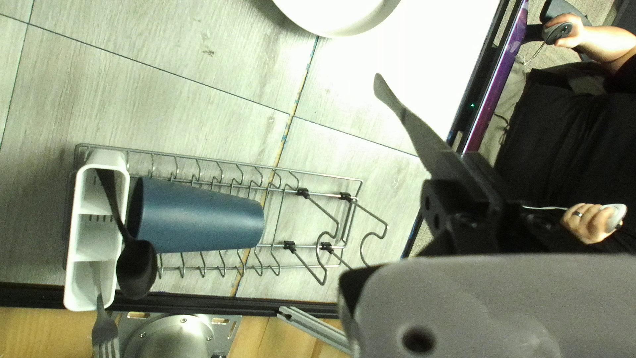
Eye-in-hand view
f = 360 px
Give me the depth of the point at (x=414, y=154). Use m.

Roughly 0.639 m.

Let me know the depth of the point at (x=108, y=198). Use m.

Roughly 0.363 m.

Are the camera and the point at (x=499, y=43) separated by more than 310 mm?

Yes.

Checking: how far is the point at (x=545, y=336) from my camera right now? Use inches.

Roughly 2.5 in.

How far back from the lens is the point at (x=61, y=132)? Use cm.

Roughly 40.6 cm.

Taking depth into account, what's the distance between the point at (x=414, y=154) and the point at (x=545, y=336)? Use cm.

Roughly 59.4 cm.

